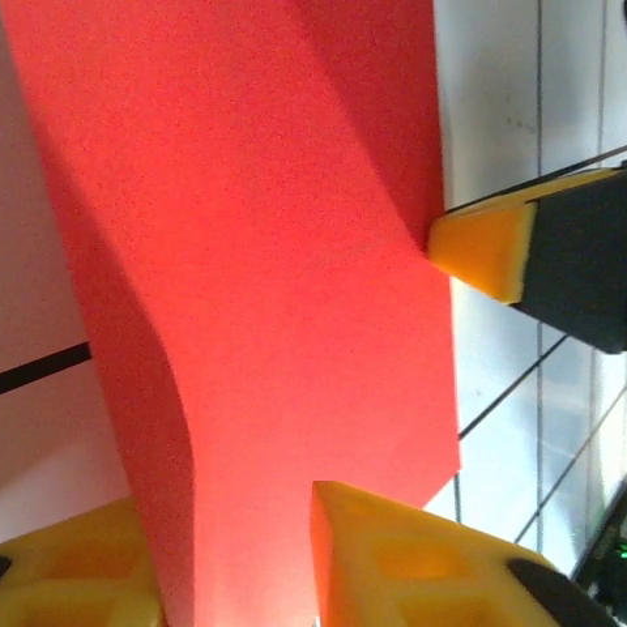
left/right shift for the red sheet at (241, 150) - Left by 0.4 centimetres.
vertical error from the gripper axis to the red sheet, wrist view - Up by 5.2 centimetres.
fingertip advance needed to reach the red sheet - 6.4 centimetres.
